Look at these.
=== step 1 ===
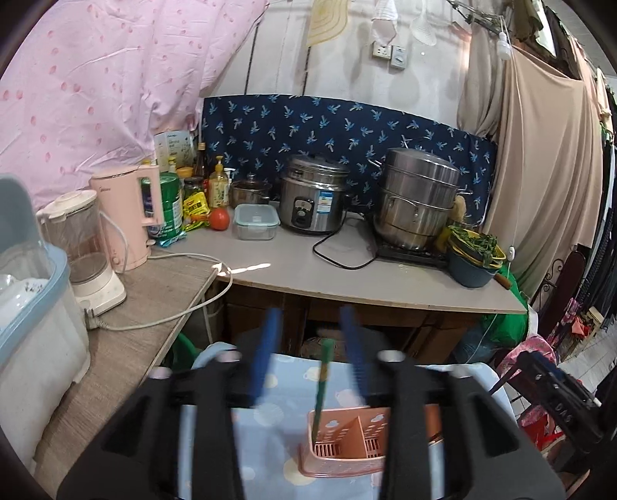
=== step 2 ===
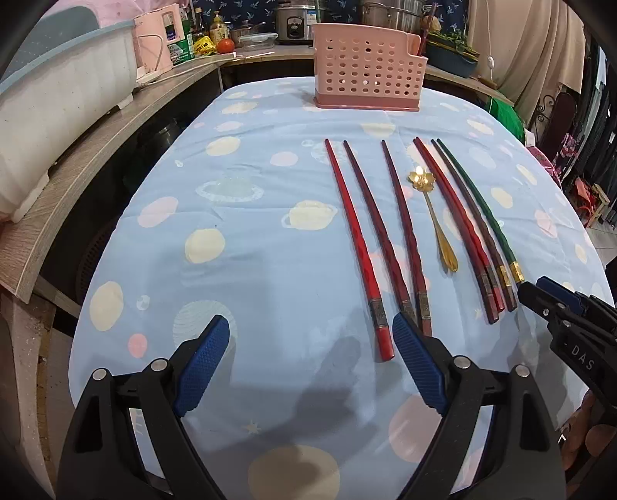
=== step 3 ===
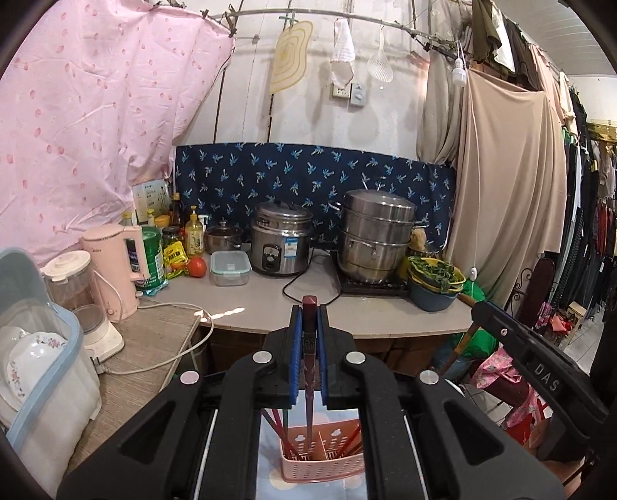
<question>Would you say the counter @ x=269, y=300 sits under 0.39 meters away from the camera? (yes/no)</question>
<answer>No.</answer>
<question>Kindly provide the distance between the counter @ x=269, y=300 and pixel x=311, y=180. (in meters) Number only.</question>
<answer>0.59</answer>
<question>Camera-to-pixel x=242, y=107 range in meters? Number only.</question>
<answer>1.01</answer>
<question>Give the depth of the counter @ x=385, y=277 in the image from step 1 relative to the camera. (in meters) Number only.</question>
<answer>0.67</answer>
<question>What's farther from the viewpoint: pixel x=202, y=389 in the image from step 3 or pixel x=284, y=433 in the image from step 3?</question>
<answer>pixel x=284, y=433 in the image from step 3</answer>
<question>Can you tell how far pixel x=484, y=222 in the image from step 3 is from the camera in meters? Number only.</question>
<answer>0.99</answer>
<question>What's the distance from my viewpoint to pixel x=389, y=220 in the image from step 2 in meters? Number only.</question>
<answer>0.19</answer>
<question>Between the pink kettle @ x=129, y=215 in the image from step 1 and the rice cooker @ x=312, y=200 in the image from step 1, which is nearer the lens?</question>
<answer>pink kettle</answer>
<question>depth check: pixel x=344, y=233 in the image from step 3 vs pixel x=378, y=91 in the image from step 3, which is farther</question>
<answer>pixel x=378, y=91 in the image from step 3</answer>
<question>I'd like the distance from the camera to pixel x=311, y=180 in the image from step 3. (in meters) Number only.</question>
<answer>1.06</answer>
